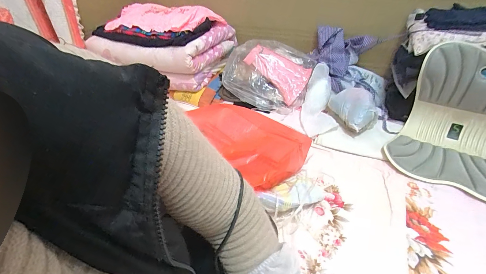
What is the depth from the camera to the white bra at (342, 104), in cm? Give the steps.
Opposite edges: (299, 115), (378, 114)
True span parallel to the image plane ≈ 32.3 cm
Apparent span = √((378 − 299)² + (115 − 114)²) = 79 px
Focal length ≈ 250 px
Depth = focal length × true span ÷ apparent span = 250 × 32.3 ÷ 79 = 102.2 cm
